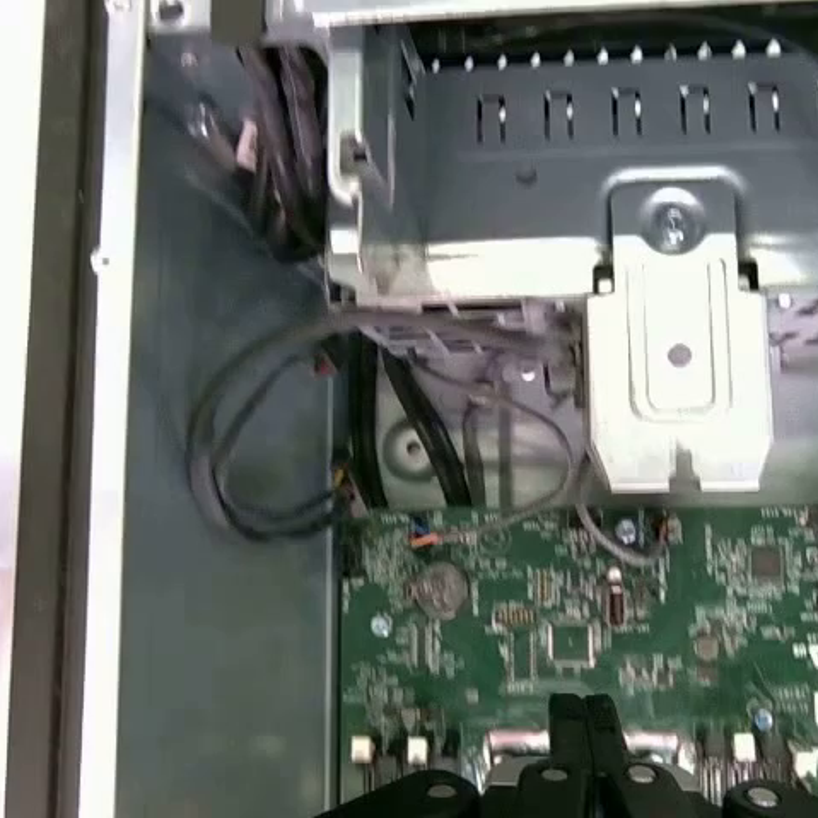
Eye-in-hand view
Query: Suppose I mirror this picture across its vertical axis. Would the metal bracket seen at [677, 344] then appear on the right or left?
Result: left
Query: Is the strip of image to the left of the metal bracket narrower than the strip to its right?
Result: no
